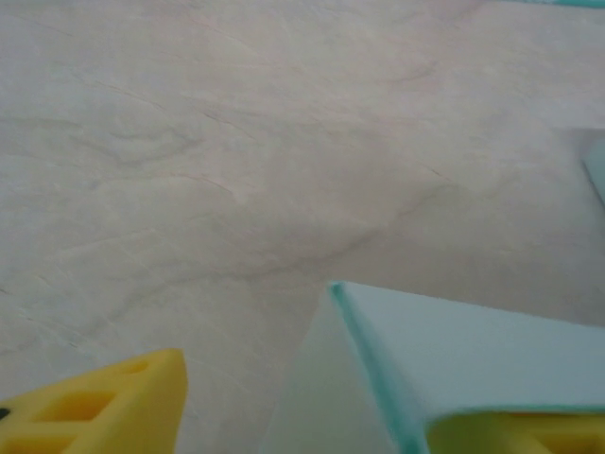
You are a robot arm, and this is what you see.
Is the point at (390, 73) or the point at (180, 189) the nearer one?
That's the point at (180, 189).
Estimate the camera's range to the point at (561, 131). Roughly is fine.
Depth: 33 cm.
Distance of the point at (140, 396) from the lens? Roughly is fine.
Approximately 7 cm.
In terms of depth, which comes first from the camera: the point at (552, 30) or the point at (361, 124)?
The point at (361, 124) is nearer the lens.
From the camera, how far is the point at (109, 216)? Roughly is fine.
Roughly 26 cm.
